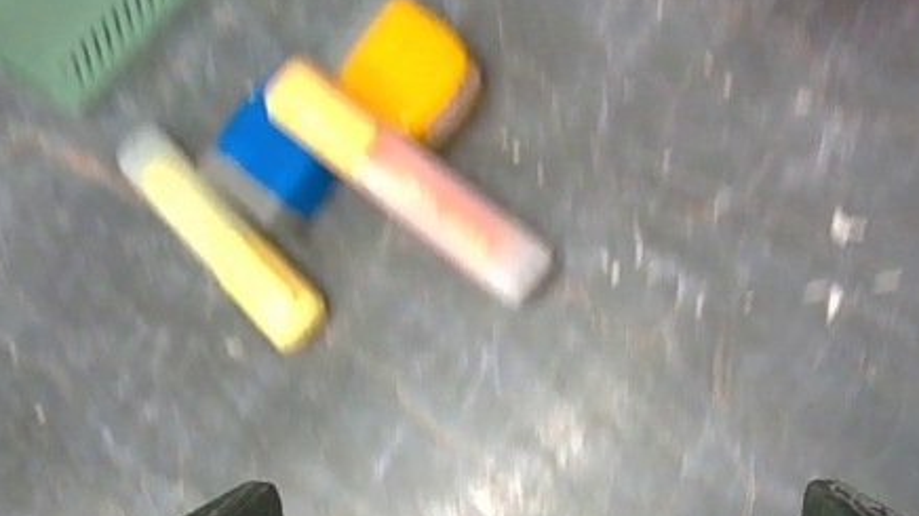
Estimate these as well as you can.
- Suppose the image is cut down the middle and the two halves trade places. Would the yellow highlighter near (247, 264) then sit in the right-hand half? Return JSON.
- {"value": "yes"}
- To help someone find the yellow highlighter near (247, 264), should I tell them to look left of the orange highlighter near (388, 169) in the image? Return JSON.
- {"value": "yes"}
